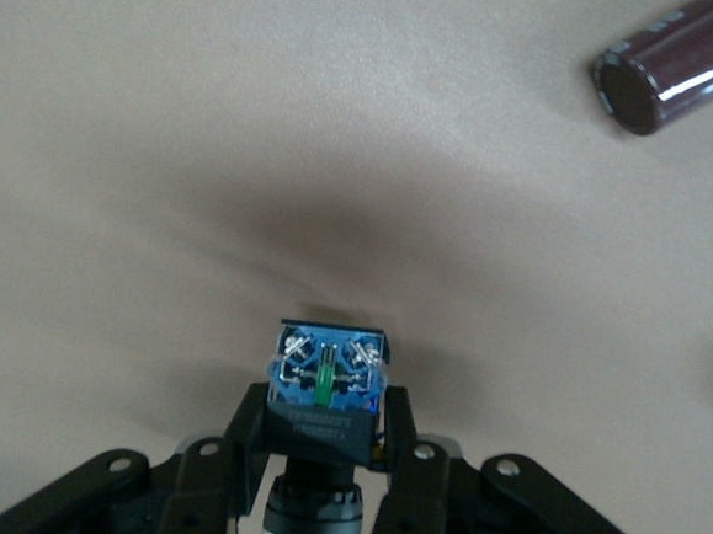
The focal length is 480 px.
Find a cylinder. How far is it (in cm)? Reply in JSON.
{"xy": [674, 67], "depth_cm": 13.3}
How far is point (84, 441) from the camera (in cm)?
19.5
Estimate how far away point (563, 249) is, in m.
0.171
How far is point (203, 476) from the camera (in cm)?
10.7
